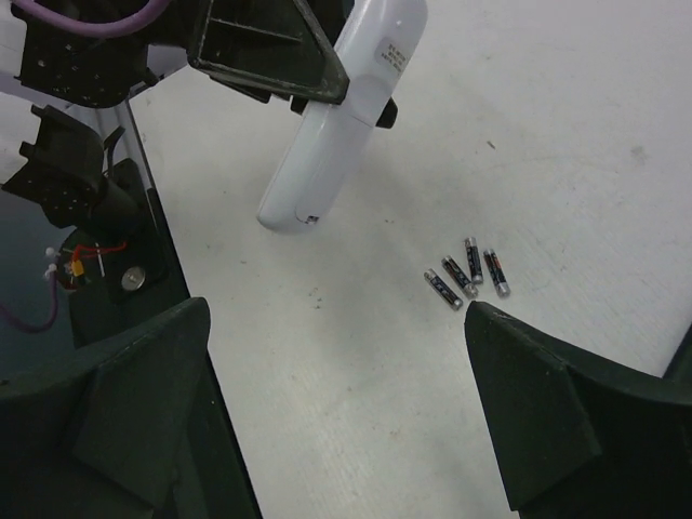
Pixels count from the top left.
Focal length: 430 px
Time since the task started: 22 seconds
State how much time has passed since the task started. 22 seconds have passed since the task started.
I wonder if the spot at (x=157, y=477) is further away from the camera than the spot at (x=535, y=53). nope
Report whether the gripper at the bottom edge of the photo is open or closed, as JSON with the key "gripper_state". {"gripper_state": "open"}
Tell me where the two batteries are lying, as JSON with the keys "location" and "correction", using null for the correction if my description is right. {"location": "on the pale tabletop", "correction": "there are four batteries, not two"}
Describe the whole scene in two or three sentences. A pale, slightly marked tabletop is seen from a robot's camera, with two dark gripper fingers spread apart at the bottom edge. Four small, dark batteries with silvery ends lie together on the table. At the top left, another robot gripper holds a white, remote-like device above the surface.
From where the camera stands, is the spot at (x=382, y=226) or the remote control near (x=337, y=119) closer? the remote control near (x=337, y=119)
